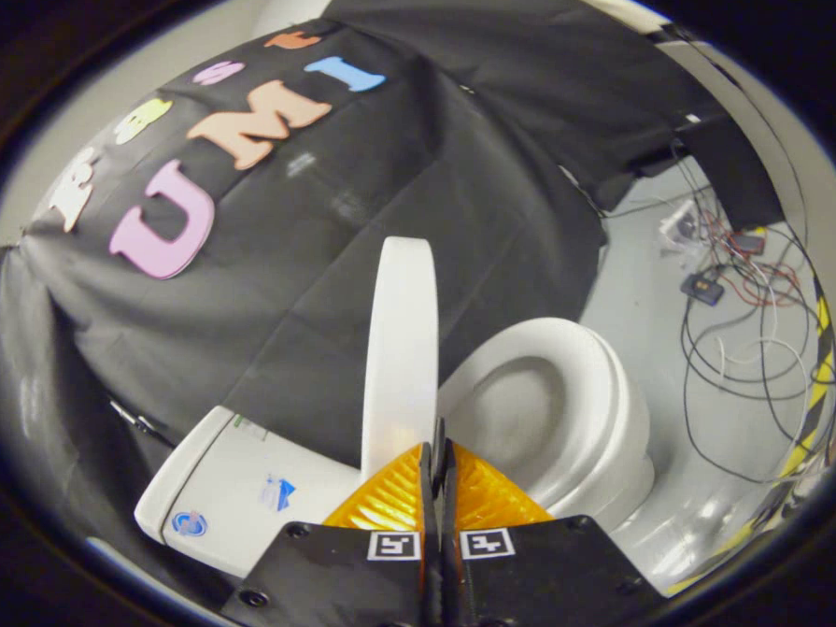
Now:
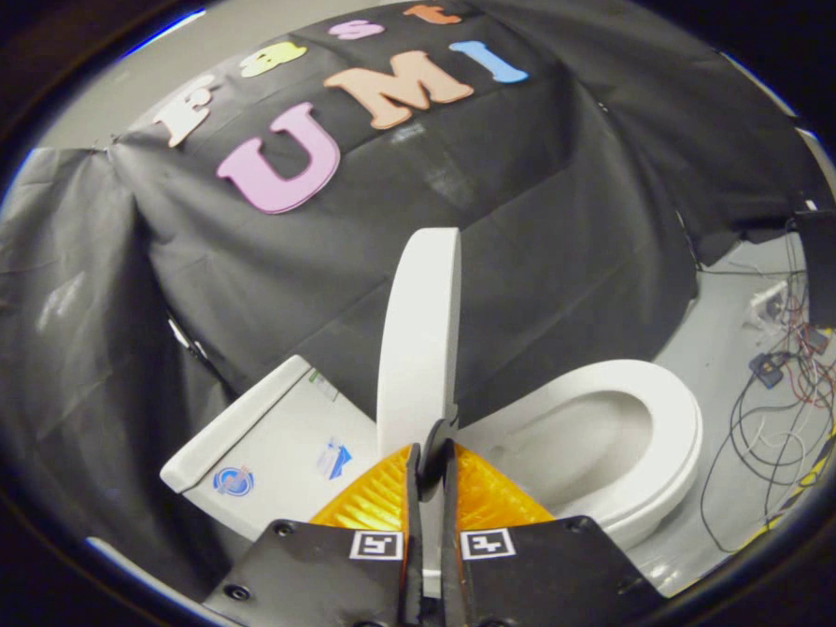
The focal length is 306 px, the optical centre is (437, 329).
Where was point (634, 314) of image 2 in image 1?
[545, 277]
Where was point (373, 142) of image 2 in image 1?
[241, 183]
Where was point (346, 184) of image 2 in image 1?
[225, 232]
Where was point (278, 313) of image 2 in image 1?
[199, 370]
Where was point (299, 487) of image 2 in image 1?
[249, 522]
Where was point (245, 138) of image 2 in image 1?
[126, 209]
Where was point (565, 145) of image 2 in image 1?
[426, 137]
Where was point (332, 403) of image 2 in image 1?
[262, 442]
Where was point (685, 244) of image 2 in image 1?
[580, 197]
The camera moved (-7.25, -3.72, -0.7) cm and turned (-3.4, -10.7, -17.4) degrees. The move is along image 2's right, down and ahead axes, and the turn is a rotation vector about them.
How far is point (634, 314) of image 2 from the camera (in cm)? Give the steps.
Match in image 1: (545, 277)
Lens distortion: too large to triangulate
Depth by eye: about 80.2 cm
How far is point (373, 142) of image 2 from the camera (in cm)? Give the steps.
Match in image 1: (241, 183)
Lens distortion: too large to triangulate
Depth by eye: about 59.8 cm
